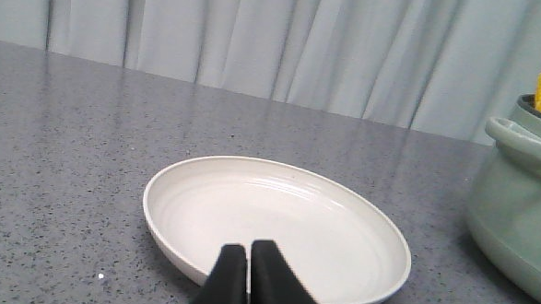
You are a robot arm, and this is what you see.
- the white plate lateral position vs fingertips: right 28 millimeters
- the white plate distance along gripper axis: 220 millimeters
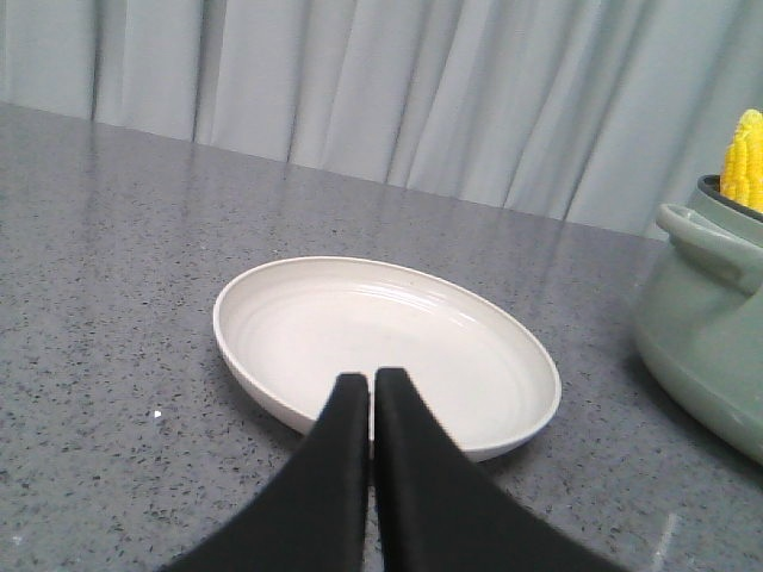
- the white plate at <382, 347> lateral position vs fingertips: right 13 millimeters
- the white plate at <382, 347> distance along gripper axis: 215 millimeters
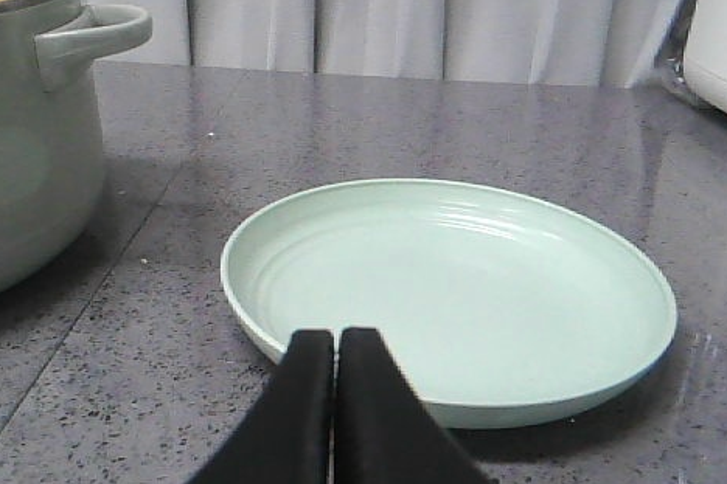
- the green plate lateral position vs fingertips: right 63 millimeters
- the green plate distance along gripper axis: 220 millimeters
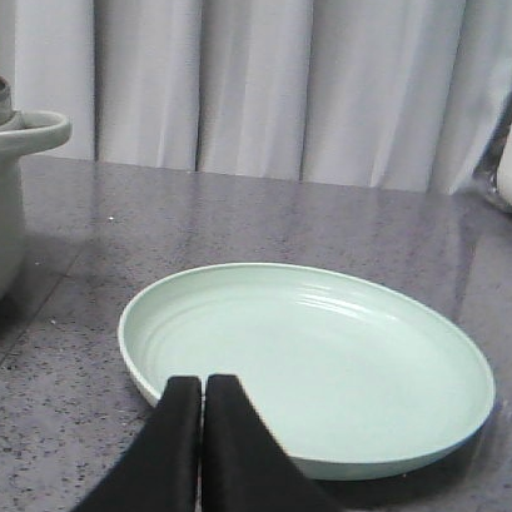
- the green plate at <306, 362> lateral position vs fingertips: right 61 millimeters
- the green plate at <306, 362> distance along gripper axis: 211 millimeters
